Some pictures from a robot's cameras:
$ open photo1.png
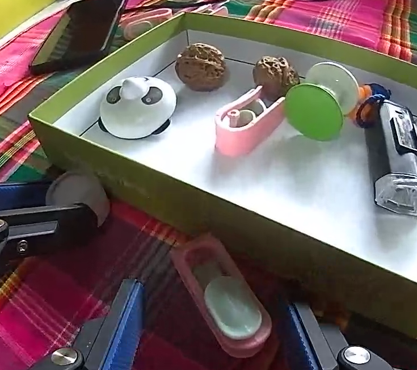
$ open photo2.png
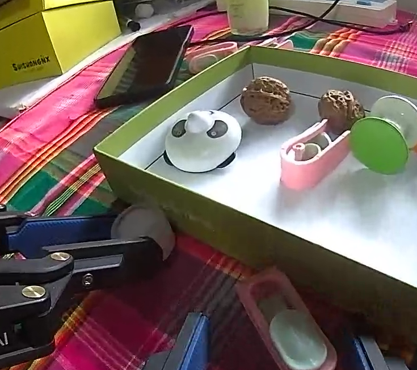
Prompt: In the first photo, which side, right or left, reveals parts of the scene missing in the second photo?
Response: Right

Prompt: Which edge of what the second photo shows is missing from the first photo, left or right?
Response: Left

